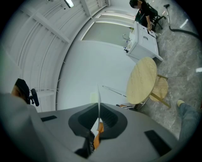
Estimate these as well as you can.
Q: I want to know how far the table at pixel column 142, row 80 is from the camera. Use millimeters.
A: Approximately 395 mm.
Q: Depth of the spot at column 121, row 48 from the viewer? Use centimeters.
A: Somewhere near 113.0 cm.
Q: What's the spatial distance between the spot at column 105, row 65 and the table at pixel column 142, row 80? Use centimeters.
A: It comes to 93.8 cm.
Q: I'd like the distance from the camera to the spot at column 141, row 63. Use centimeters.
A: The depth is 48.5 cm.
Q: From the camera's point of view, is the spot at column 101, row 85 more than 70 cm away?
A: yep
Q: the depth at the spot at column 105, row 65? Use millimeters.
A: It's about 1200 mm away.
